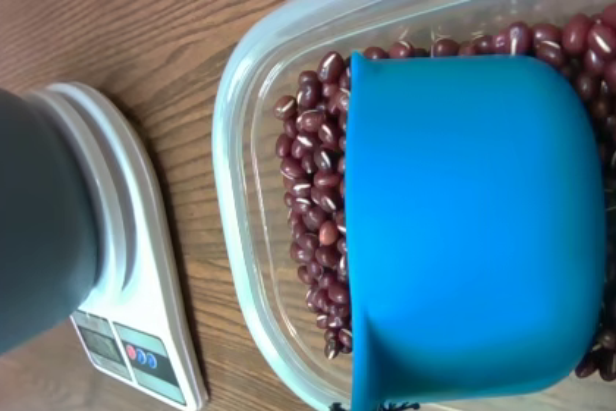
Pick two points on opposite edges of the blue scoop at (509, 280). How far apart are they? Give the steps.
Actual size ≈ 5.1 cm
Opposite edges: (351, 284), (604, 278)
Apparent size = sqrt((604 - 351)^2 + (284 - 278)^2) = 253 px
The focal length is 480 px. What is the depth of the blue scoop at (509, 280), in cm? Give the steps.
Distance from the camera = focal length * actual size / apparent size = 480 * 5.1 / 253 = 9.7 cm
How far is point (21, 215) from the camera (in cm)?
22.7
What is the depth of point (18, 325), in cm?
24.6
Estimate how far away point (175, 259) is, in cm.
30.9
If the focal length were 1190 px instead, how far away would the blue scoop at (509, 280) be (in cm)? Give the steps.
Distance from the camera = focal length * actual size / apparent size = 1190 * 5.1 / 253 = 24.0 cm
